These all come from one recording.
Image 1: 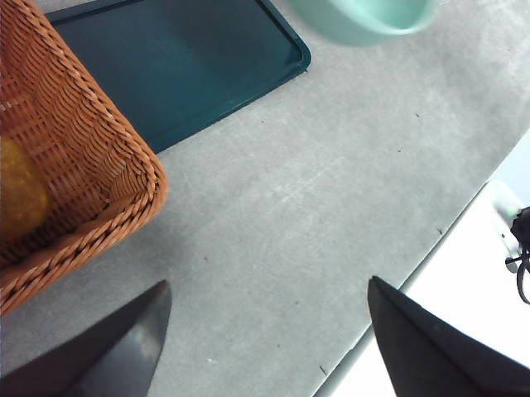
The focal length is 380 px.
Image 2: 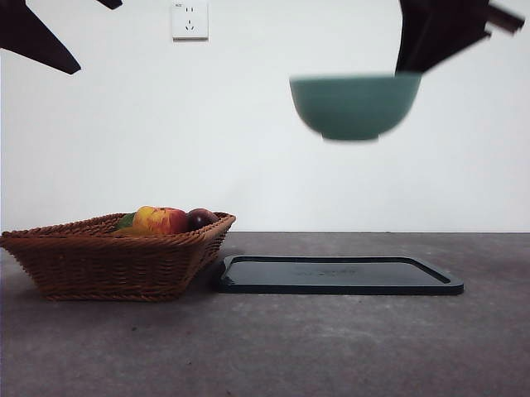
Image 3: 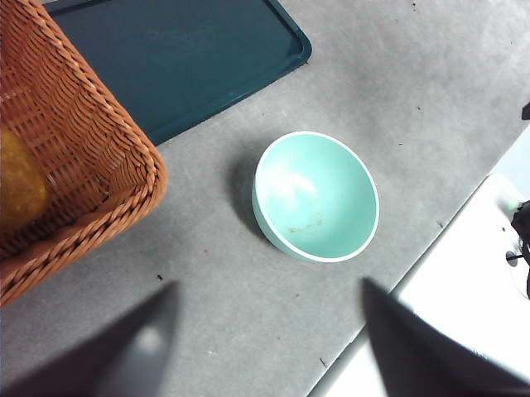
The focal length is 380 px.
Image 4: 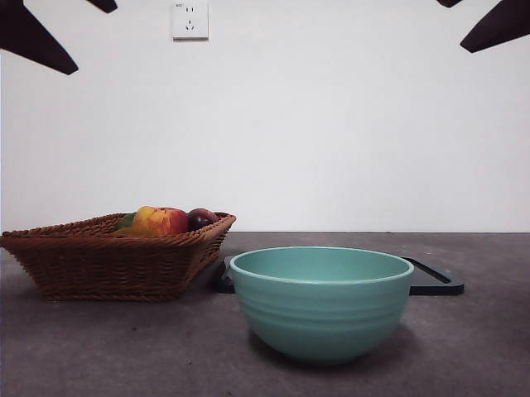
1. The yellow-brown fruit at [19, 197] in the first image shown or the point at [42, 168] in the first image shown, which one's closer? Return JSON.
{"answer": "yellow-brown fruit at [19, 197] in the first image shown"}
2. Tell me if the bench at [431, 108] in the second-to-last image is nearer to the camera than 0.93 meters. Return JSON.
{"answer": true}
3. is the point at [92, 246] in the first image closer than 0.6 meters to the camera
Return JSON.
{"answer": true}
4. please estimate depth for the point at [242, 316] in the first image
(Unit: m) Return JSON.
{"answer_m": 0.320}
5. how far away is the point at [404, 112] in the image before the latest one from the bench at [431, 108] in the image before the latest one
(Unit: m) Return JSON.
{"answer_m": 0.050}
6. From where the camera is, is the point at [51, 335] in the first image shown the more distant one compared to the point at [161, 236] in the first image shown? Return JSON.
{"answer": false}
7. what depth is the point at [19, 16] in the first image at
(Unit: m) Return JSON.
{"answer_m": 0.281}
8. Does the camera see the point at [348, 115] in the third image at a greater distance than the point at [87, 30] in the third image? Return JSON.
{"answer": true}
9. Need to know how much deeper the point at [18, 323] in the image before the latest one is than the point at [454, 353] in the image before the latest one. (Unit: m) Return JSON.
{"answer_m": 0.181}
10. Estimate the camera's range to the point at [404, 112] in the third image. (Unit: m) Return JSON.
{"answer_m": 0.486}
